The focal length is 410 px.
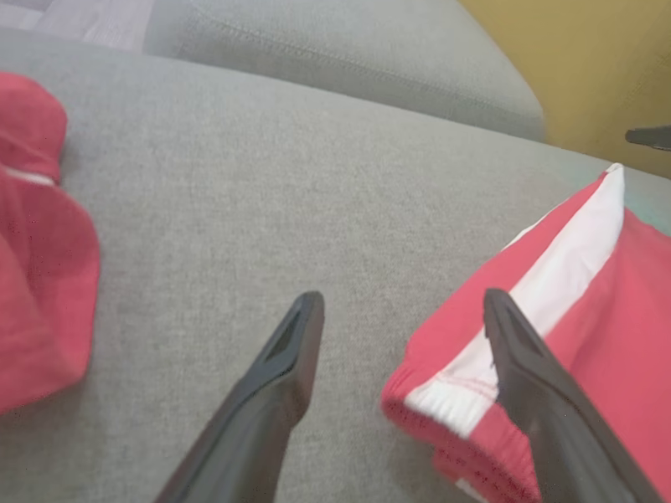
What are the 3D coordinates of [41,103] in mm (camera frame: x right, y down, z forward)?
(-120, -61, 180)

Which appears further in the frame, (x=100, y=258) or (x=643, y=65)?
(x=643, y=65)

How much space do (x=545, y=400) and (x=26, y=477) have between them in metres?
0.133

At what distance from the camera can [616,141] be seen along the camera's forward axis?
0.560 meters

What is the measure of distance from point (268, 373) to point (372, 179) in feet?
0.597

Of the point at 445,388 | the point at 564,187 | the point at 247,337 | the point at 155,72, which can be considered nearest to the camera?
the point at 445,388

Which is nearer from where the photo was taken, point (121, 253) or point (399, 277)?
point (121, 253)

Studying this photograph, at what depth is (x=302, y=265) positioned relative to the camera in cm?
18.7

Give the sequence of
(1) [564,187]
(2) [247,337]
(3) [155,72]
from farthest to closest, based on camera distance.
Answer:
1. (1) [564,187]
2. (3) [155,72]
3. (2) [247,337]

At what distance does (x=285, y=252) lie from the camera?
0.622ft

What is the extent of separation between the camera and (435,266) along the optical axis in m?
0.210

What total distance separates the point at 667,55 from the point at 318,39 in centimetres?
45.2

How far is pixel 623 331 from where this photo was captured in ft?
0.564

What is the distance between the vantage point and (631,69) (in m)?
0.497

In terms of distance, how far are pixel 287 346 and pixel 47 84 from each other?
0.716ft

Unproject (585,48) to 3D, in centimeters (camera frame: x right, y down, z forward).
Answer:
(37.3, -30.7, 55.2)

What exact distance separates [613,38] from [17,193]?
0.681m

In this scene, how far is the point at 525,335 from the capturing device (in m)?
0.081

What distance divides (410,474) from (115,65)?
0.866 feet

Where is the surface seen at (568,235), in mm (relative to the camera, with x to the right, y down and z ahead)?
(120, -8, 198)

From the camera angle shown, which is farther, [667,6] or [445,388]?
[667,6]

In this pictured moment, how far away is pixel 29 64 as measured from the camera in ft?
0.751

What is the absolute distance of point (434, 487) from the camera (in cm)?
14.1
